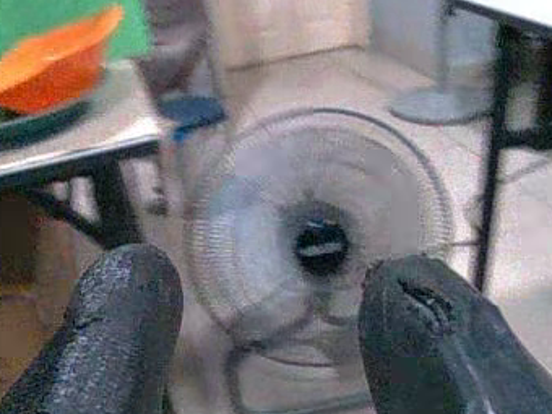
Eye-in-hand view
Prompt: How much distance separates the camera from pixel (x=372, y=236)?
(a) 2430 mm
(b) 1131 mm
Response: b

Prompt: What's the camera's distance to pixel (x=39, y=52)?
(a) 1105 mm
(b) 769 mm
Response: b

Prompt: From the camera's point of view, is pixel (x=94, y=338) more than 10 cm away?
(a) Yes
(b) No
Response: b

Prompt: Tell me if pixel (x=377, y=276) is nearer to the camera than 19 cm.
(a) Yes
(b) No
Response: a

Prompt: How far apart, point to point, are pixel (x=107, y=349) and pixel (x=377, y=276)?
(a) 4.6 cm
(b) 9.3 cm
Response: a

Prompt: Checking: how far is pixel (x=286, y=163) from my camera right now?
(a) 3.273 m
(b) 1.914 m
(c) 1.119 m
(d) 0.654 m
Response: c

